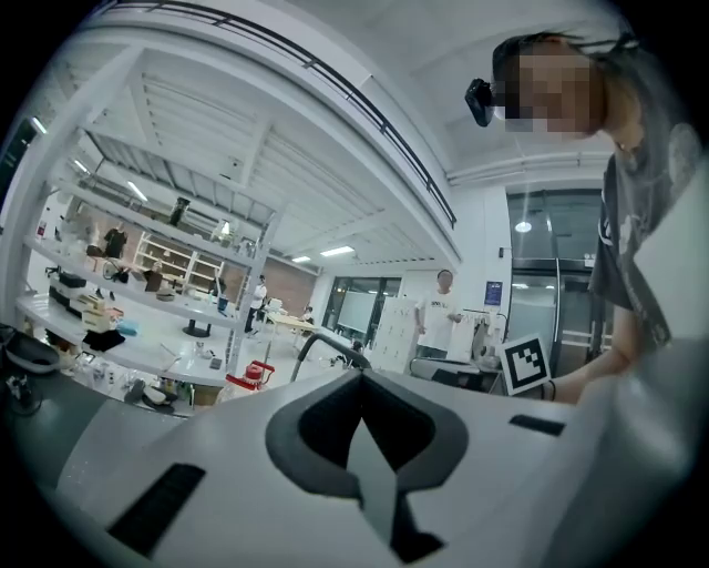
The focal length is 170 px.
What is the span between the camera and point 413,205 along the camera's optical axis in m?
1.950

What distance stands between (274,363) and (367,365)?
284.4cm

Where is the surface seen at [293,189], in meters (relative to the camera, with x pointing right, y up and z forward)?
(-1.037, 1.566, 2.375)

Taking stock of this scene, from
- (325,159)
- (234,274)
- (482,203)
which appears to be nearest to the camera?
(325,159)

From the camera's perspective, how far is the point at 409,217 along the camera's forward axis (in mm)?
2036

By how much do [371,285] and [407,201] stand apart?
11.216ft

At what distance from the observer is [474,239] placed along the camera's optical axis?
10.015 feet

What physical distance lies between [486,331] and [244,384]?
3.054 metres

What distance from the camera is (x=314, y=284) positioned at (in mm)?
5798

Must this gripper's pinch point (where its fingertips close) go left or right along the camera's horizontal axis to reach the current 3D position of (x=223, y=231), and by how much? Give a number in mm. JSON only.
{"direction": "left", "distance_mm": 880}

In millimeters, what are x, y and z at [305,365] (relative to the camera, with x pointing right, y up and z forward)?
(-1039, -1578, 3067)

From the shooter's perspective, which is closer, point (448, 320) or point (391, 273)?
point (448, 320)

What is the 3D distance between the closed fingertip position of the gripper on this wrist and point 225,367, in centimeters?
147.7

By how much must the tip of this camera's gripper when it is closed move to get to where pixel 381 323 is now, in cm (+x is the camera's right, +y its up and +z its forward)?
(52.8, -77.1, 352.5)

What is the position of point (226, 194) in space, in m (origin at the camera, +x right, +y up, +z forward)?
(-1.001, 0.702, 0.992)

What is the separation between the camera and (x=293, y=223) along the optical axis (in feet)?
11.698

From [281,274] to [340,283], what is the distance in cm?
197.9

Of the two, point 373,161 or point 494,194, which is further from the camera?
point 494,194

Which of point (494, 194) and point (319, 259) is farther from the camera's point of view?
point (319, 259)

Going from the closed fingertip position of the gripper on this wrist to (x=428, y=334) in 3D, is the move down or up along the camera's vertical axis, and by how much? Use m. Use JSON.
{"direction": "down", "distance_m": 0.557}

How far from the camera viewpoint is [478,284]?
278.6 centimetres

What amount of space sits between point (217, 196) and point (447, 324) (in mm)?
2721

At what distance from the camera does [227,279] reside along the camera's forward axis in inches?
185.35

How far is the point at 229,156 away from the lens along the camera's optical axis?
1.717 meters

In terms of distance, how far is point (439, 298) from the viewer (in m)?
2.011

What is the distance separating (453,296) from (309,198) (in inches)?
103.92

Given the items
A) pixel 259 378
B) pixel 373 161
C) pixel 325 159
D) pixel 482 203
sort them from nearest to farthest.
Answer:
pixel 259 378, pixel 373 161, pixel 325 159, pixel 482 203
